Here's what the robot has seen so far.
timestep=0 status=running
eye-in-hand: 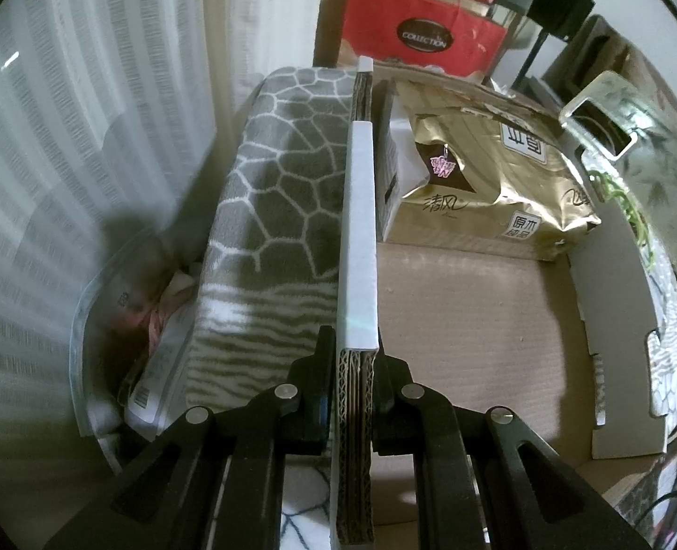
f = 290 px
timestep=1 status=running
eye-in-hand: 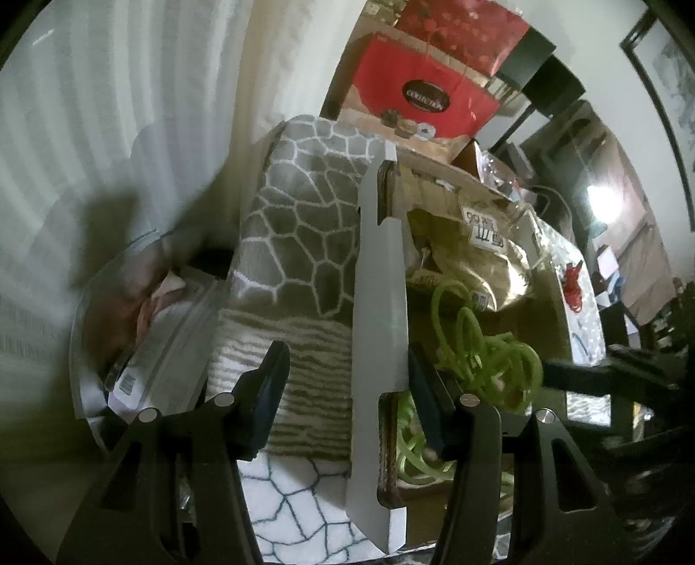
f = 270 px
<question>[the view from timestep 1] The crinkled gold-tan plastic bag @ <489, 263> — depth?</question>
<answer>~0.173 m</answer>
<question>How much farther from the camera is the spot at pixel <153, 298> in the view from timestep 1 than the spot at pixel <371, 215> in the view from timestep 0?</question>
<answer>0.293 m</answer>
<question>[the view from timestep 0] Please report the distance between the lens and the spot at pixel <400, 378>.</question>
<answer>~0.083 m</answer>
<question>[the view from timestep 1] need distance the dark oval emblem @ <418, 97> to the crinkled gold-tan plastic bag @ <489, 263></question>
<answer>~0.498 m</answer>
